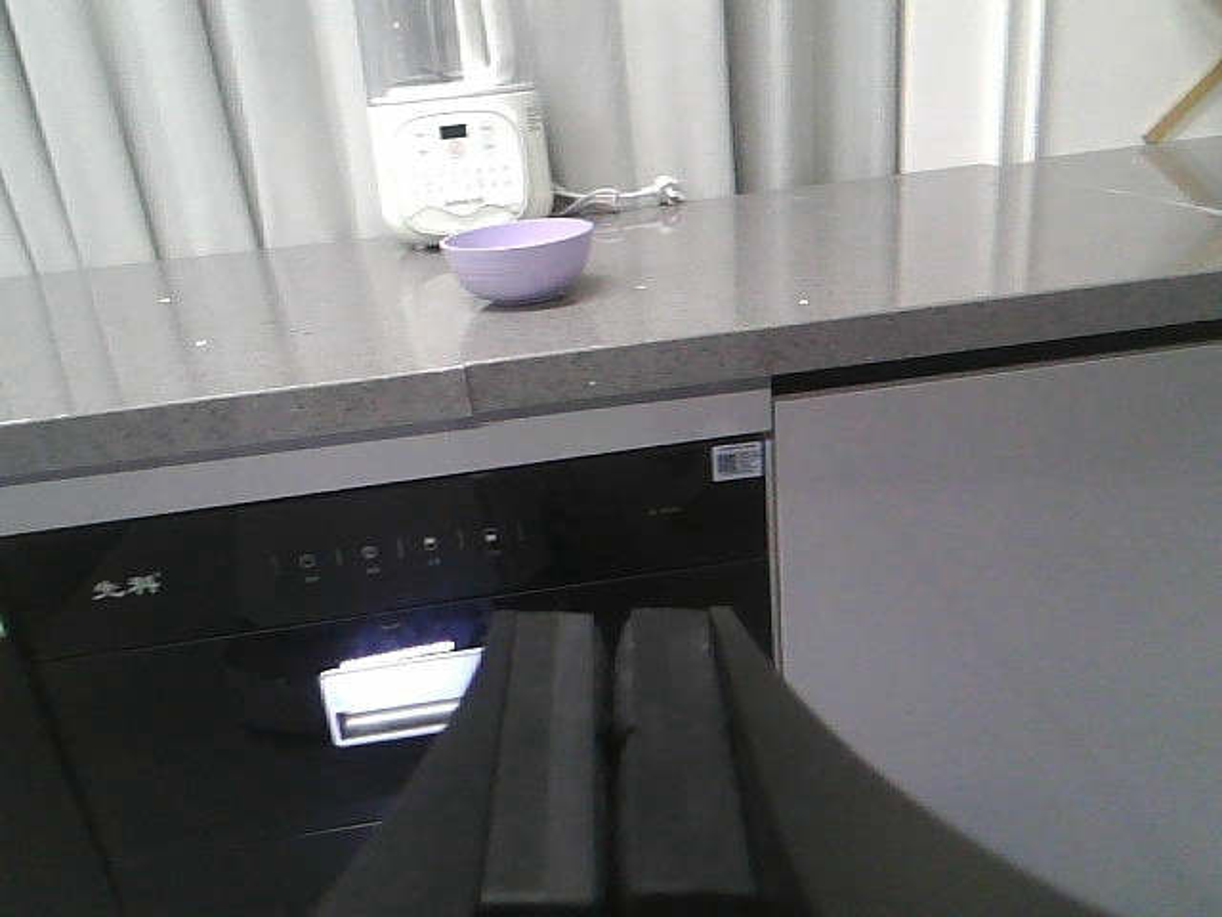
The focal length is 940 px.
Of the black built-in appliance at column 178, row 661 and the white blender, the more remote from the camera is the white blender.
